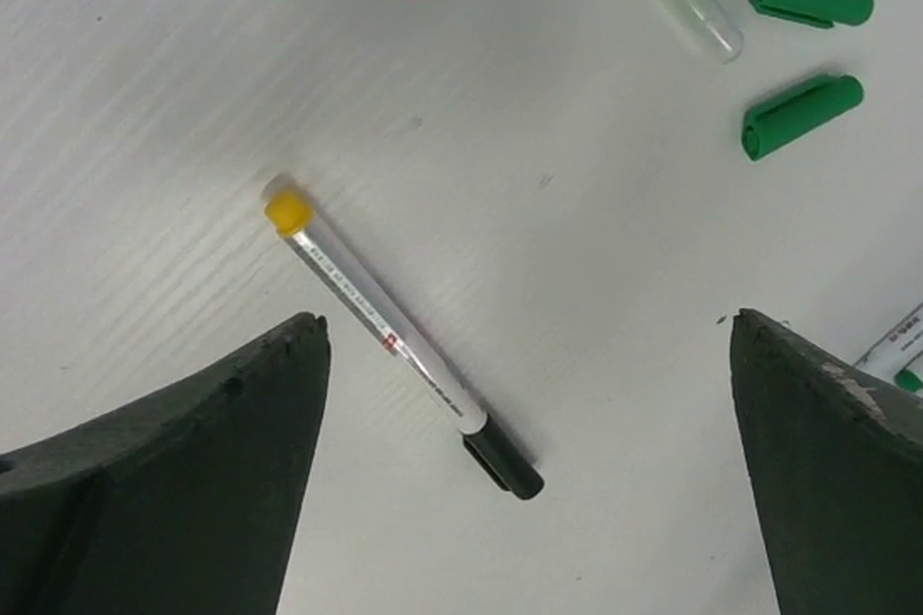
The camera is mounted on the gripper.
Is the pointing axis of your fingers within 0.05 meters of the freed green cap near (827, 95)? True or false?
false

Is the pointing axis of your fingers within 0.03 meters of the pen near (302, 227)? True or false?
false

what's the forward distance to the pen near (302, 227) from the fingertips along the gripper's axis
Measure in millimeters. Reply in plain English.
In the gripper's forward direction, the gap from the tips to the pen near (302, 227) measures 39 millimeters.

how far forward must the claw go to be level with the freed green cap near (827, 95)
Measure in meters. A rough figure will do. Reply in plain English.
Projected onto the approach axis, the distance from the fingertips to the freed green cap near (827, 95) comes to 0.10 meters.

